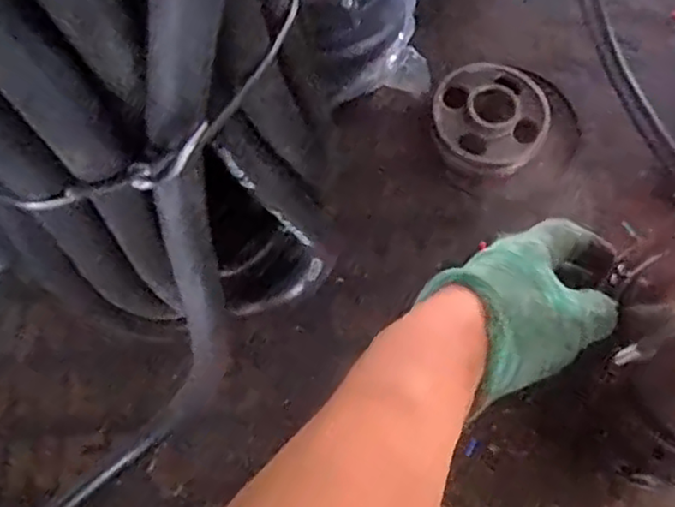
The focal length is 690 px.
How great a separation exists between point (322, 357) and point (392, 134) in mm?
181

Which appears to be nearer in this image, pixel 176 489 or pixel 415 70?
pixel 176 489

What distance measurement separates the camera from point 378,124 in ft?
1.745

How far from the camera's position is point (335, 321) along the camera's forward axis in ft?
1.605

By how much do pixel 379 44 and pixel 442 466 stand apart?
1.240 feet

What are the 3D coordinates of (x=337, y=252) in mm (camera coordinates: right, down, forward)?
(0, -1, 506)

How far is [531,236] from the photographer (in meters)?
0.368

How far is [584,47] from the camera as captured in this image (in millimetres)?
569

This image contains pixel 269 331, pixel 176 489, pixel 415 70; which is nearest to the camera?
pixel 176 489

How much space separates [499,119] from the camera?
517mm

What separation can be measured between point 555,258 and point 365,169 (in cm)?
20.1

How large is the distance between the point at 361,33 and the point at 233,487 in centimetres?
34.1

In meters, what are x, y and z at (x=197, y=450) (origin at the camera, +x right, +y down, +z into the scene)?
(-0.092, 0.129, 0.448)

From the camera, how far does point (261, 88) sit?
1.683 feet

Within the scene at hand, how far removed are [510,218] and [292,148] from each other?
17.4 centimetres

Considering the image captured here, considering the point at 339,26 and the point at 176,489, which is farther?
the point at 339,26

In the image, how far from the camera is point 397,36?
1.744ft

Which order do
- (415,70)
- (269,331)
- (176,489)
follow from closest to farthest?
(176,489) → (269,331) → (415,70)

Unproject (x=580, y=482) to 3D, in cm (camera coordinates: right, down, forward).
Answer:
(16.0, 15.1, 45.1)

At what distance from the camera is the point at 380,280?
503mm

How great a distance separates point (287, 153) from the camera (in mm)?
518

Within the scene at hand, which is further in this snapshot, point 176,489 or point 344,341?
point 344,341

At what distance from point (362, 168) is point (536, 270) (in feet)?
0.709
